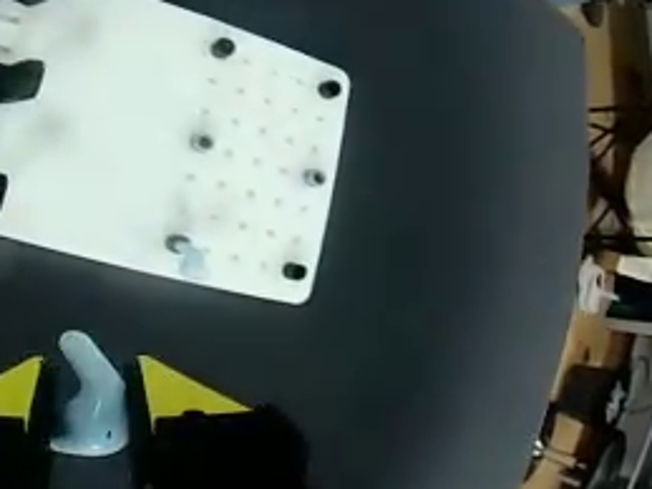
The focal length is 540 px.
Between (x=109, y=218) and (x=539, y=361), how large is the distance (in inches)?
18.45

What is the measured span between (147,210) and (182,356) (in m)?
0.09

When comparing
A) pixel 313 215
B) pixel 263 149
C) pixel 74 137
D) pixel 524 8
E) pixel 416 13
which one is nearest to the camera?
pixel 74 137

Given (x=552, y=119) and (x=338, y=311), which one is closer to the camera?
(x=338, y=311)

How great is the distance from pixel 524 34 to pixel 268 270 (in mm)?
374

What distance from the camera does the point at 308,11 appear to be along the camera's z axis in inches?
13.56

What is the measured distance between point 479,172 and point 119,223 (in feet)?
1.01

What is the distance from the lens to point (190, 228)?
0.30m

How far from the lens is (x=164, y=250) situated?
0.29 metres

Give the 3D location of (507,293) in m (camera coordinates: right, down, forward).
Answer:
(0.176, 0.049, 0.486)

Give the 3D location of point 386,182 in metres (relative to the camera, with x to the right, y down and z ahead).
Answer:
(0.045, -0.043, 0.388)

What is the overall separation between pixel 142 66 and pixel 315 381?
237 millimetres

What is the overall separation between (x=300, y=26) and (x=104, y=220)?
0.18 metres

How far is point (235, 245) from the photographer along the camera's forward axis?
31.7 cm

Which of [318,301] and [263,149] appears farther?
[318,301]

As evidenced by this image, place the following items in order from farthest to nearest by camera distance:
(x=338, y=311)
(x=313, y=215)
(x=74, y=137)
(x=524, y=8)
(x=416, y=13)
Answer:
1. (x=524, y=8)
2. (x=416, y=13)
3. (x=338, y=311)
4. (x=313, y=215)
5. (x=74, y=137)

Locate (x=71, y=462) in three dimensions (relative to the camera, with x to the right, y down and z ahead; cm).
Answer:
(-14.0, 13.8, 27.9)

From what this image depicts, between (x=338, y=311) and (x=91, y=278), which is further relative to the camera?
(x=338, y=311)

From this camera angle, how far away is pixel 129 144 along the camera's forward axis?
27.6cm

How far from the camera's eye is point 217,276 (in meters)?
0.31

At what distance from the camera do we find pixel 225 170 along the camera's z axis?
0.31 meters

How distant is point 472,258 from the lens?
450mm

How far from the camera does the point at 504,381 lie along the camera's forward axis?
0.50 metres
